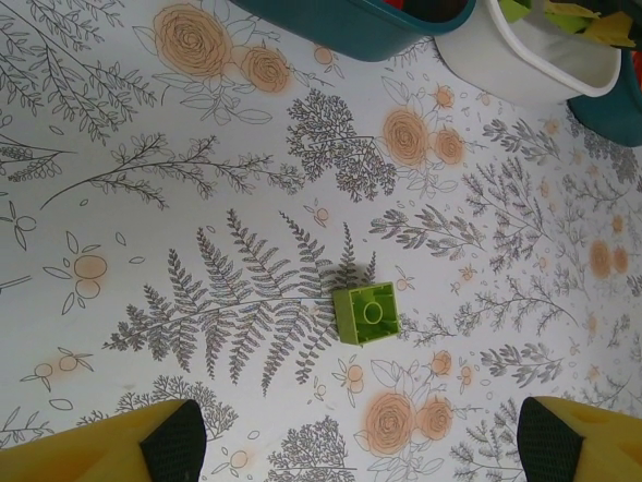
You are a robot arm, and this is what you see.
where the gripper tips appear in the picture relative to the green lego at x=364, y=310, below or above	below
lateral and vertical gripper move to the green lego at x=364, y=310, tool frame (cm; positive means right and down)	(0.5, 6.0)
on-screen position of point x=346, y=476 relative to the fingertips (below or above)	below
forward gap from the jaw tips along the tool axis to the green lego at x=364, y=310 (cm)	13.9
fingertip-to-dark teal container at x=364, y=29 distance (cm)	21.8
